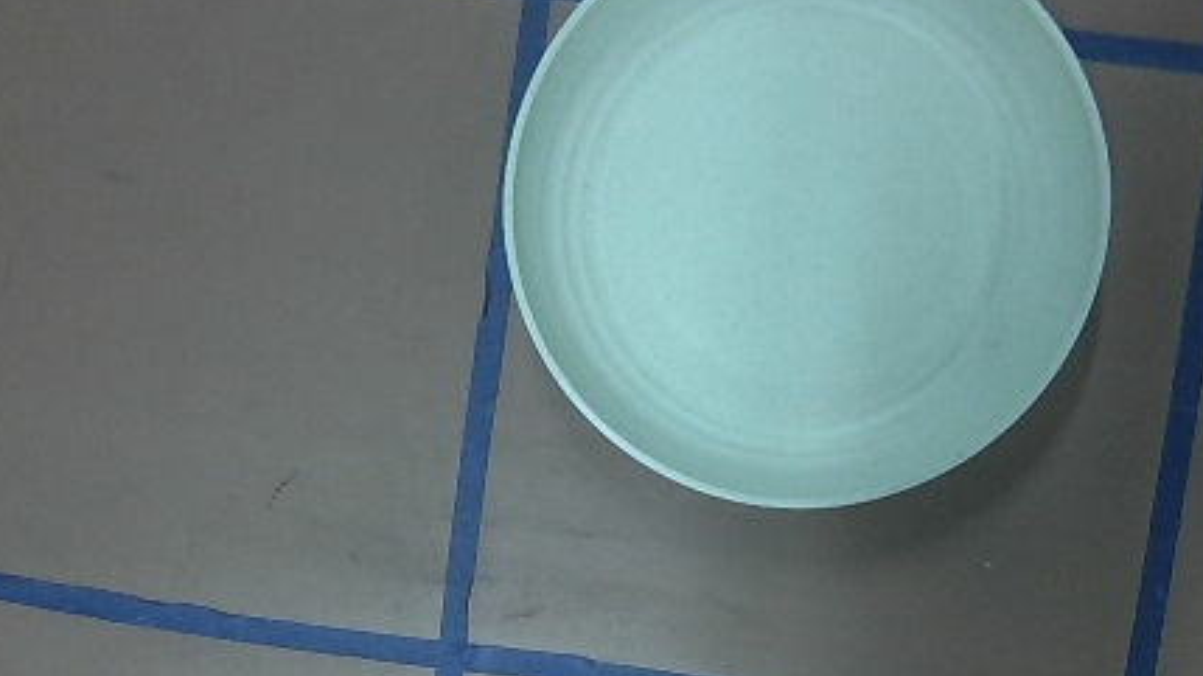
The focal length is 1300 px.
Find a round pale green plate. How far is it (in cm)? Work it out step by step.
Pixel: (806, 175)
Opposite edges: (506, 203), (1109, 203)
Apparent size = 1109 - 506 = 603 px
Real size ≈ 20.1 cm
Depth = focal length · real size / apparent size = 1300 · 20.1 / 603 = 43.3 cm
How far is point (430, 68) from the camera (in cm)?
46.4
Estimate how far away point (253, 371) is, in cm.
47.4
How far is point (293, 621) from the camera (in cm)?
47.8
